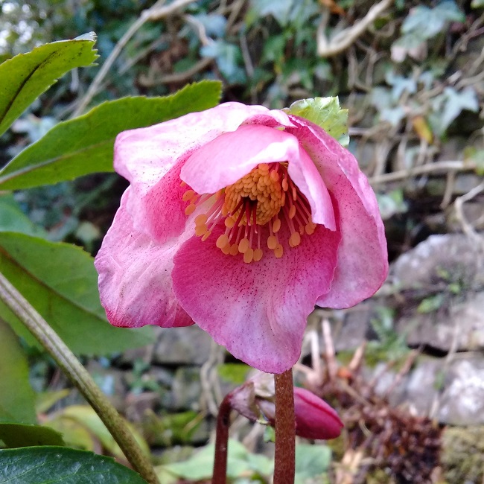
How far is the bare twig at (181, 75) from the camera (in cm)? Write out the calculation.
Endpoints: (138, 83), (212, 61)
Actual size: about 11.4 cm
Size in pixels = sqrt((212 - 138)^2 + (83 - 61)^2) = 77 px
Focal length: about 560 px
Distance from the camera = focal length * actual size / size in pixels = 560 * 11.4 / 77 = 82.9 cm
